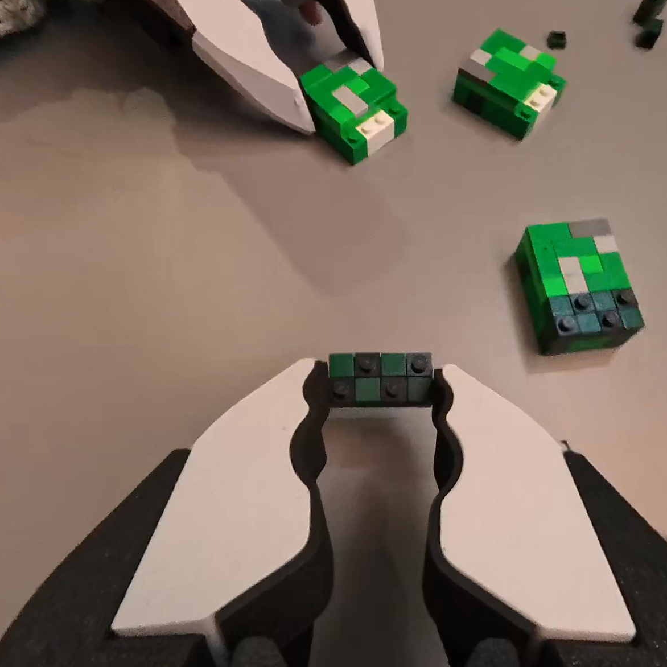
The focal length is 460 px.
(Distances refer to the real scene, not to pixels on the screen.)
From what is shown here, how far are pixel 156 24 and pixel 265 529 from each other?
0.22 meters

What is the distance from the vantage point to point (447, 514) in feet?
0.24

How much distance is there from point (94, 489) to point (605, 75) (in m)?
0.29

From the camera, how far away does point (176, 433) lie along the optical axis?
0.17 metres

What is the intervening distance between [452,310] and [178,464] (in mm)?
126

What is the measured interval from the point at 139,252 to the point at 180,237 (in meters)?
0.02

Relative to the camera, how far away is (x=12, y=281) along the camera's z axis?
8.08 inches

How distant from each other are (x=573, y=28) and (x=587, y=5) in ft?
0.06

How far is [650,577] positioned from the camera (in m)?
0.06

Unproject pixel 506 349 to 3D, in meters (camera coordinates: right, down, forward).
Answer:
(0.068, 0.008, 0.173)

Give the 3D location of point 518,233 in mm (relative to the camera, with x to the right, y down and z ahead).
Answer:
(80, -41, 198)

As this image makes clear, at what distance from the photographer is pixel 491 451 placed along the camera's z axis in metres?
0.09

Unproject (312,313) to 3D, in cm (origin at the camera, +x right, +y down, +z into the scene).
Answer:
(-0.8, -0.6, 18.7)

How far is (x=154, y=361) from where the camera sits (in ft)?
0.60

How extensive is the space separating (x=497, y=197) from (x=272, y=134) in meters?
0.11

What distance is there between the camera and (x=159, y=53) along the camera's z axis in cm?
26.4

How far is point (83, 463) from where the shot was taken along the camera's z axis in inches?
6.55

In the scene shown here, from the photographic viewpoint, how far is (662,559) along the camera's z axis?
62 mm
